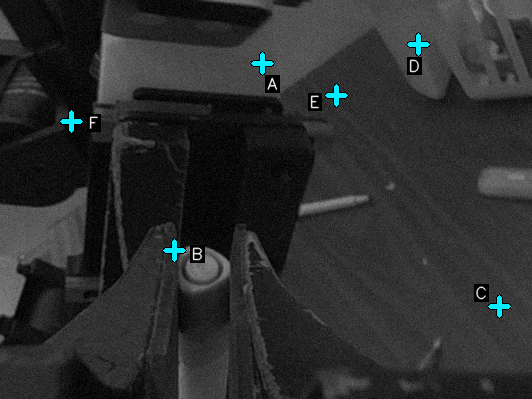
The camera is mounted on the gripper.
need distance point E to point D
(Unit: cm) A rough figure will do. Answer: 15cm
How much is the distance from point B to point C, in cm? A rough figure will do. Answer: 36cm
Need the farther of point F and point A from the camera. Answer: point F
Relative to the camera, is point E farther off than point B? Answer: yes
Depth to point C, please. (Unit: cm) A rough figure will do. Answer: 44cm
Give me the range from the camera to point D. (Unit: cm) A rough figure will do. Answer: 53cm
